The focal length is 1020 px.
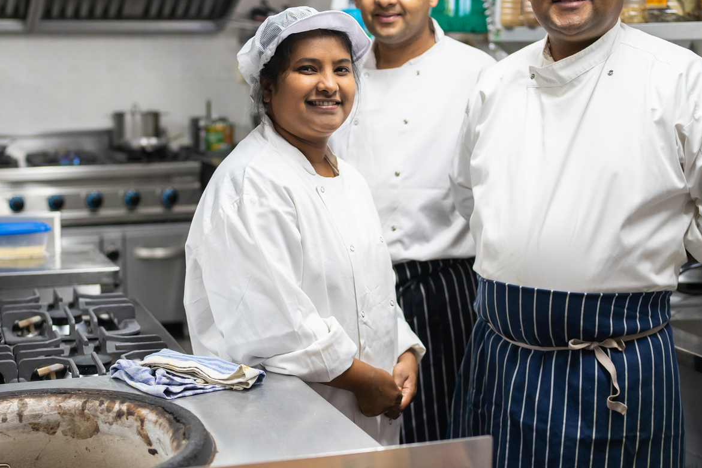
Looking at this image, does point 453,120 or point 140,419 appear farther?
point 453,120

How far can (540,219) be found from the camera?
2025mm

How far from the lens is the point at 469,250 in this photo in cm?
253

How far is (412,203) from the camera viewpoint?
2.52 m

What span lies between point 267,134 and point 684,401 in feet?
3.92

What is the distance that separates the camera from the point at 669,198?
6.59 ft

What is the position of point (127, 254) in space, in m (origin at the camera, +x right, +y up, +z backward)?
(-1.09, -0.10, -4.97)

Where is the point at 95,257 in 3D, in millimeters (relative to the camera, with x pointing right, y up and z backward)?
(-765, -69, -3046)

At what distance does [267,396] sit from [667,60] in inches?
42.0

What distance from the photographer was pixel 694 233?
2061mm

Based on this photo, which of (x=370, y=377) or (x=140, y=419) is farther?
(x=370, y=377)

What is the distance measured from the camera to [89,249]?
3.21 metres

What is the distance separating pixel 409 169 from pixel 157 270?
8.99 feet

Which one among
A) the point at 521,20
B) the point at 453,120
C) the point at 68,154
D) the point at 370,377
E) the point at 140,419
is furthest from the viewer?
the point at 68,154

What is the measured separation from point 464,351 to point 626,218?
0.68 meters

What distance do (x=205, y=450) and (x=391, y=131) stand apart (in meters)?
1.43

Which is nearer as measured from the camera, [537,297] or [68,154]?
[537,297]

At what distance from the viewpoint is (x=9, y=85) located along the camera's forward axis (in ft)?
17.9

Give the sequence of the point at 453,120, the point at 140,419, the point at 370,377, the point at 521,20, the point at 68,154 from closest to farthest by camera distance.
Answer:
the point at 140,419 < the point at 370,377 < the point at 453,120 < the point at 521,20 < the point at 68,154

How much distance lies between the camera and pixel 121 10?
5485mm

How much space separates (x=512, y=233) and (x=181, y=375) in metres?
0.80

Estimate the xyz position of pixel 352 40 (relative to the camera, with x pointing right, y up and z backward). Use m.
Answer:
(0.00, 0.37, -1.98)

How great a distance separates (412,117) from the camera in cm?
254
